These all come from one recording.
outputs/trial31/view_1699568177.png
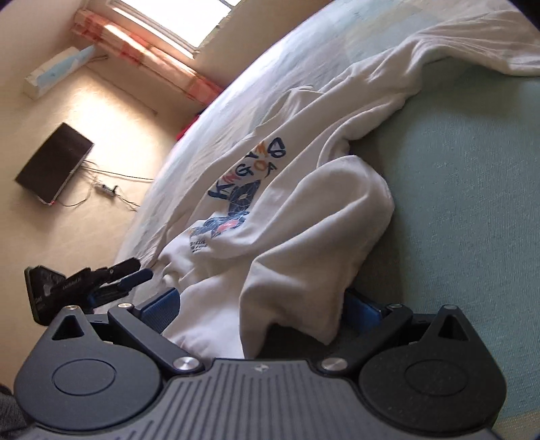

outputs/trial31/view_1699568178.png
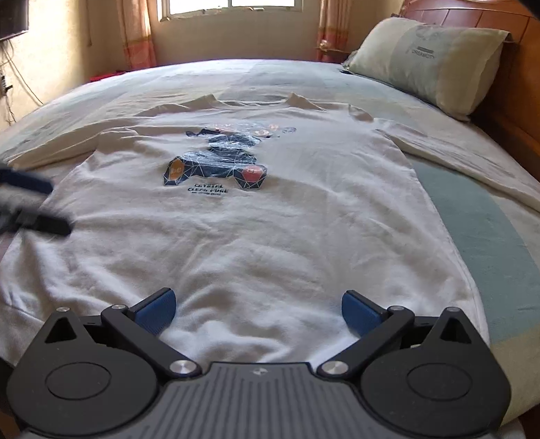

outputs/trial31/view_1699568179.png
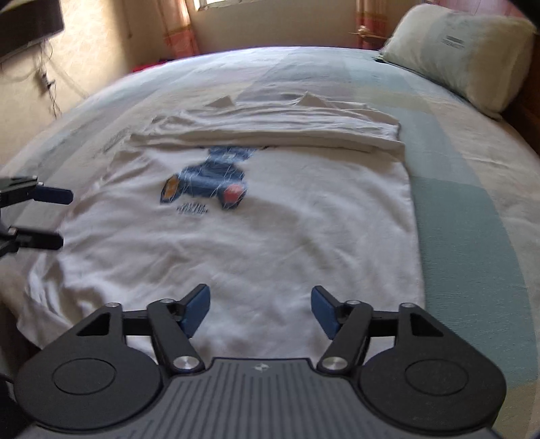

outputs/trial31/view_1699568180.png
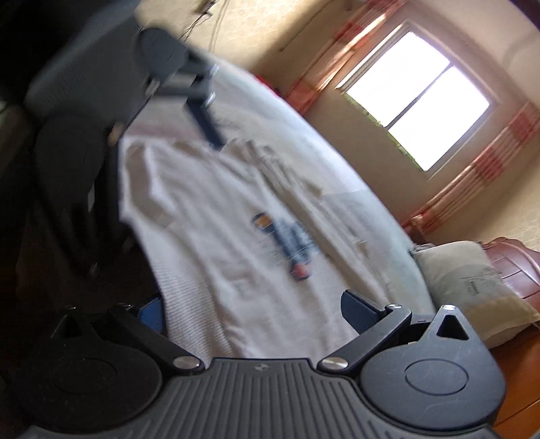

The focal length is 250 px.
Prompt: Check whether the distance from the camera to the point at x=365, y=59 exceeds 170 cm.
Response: yes

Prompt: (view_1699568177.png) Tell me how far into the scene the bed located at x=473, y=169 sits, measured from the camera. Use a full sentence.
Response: The camera is separated from the bed located at x=473, y=169 by 10.4 cm.

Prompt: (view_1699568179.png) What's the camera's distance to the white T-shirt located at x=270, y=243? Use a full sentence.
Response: The camera is separated from the white T-shirt located at x=270, y=243 by 19.7 cm.

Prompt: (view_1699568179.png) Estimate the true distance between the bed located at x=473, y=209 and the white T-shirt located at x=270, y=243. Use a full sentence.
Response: A straight line from the bed located at x=473, y=209 to the white T-shirt located at x=270, y=243 would be 21.8 cm long.

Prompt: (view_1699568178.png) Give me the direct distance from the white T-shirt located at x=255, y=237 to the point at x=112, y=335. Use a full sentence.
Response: Between the white T-shirt located at x=255, y=237 and the point at x=112, y=335, the distance is 12.6 cm.

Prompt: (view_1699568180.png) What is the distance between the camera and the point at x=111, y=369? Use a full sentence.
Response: The depth of the point at x=111, y=369 is 4.8 cm.

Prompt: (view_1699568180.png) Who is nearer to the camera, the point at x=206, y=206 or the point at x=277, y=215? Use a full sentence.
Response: The nearer to the camera, of the point at x=206, y=206 and the point at x=277, y=215, is the point at x=206, y=206.

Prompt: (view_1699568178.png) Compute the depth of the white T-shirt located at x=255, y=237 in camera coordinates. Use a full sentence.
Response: The depth at the white T-shirt located at x=255, y=237 is 18.4 cm.

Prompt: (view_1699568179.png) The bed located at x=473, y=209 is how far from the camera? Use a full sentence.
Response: The bed located at x=473, y=209 has a depth from the camera of 19.3 cm.

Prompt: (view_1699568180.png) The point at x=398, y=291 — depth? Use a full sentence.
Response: The picture puts the point at x=398, y=291 at a depth of 54.0 cm.

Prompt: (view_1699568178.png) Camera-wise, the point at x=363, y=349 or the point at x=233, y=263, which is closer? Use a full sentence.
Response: Of the point at x=363, y=349 and the point at x=233, y=263, the one in front from the camera's view is the point at x=363, y=349.

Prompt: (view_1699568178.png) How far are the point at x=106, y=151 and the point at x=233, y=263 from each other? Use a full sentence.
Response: The distance separating the point at x=106, y=151 and the point at x=233, y=263 is roughly 27.1 cm.

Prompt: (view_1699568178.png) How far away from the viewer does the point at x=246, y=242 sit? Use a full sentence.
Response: Looking through the camera, the point at x=246, y=242 is about 18.0 cm away.

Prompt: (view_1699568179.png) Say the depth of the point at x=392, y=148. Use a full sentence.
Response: The point at x=392, y=148 lies at roughly 26.1 cm from the camera.

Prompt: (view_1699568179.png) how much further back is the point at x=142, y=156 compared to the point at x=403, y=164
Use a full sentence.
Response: Behind the point at x=403, y=164, at a greater camera distance, sits the point at x=142, y=156, by 6.8 cm.

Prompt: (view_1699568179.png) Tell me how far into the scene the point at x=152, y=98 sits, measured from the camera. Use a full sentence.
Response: The estimated depth of the point at x=152, y=98 from the camera is 53.6 cm.

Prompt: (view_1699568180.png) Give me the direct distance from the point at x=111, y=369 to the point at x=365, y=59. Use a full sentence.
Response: Measured in 3D, the distance from the point at x=111, y=369 to the point at x=365, y=59 is 313.2 cm.

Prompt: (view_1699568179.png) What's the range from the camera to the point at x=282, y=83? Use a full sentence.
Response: Along the camera's viewing axis, the point at x=282, y=83 is 46.9 cm out.

